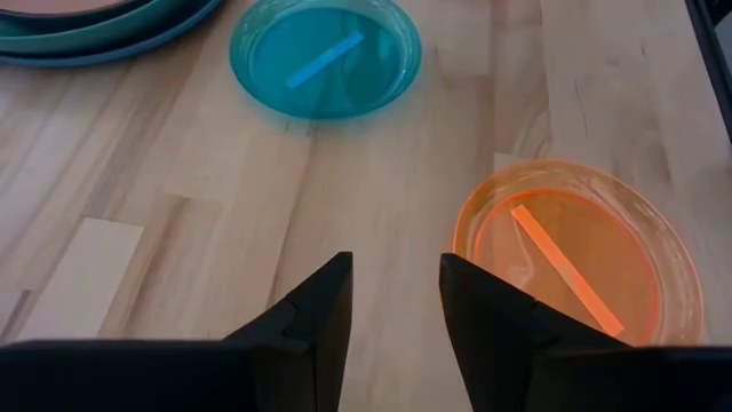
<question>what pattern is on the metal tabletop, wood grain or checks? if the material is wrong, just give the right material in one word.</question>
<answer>wood</answer>
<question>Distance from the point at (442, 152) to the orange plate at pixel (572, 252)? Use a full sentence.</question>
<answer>The distance from the orange plate at pixel (572, 252) to the point at (442, 152) is 11.3cm.</answer>
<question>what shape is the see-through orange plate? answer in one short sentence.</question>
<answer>the orange plate is round.</answer>
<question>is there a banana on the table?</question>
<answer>no, there's no banana</answer>
